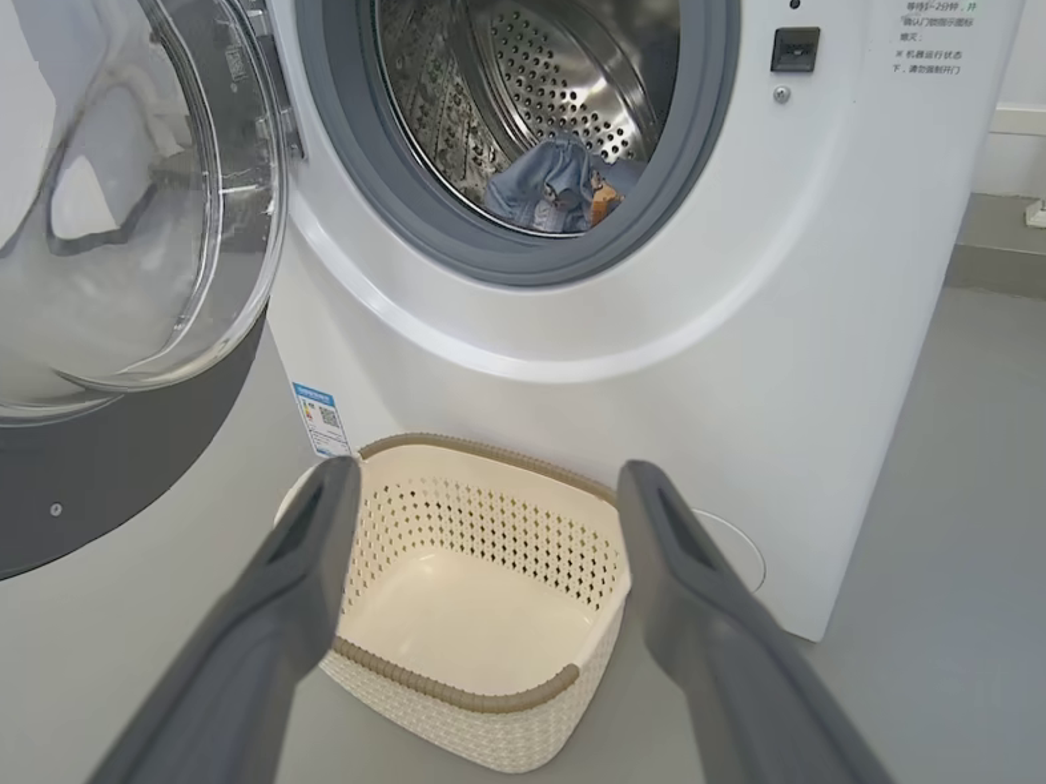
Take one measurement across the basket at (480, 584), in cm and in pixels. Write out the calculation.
Actual size: about 23.2 cm
Opposite edges: (442, 746), (511, 453)
Apparent size = sqrt((511 - 442)^2 + (746 - 453)^2) = 301 px
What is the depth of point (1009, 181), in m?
1.019
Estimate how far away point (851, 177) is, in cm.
33.0
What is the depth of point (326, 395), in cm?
69.8
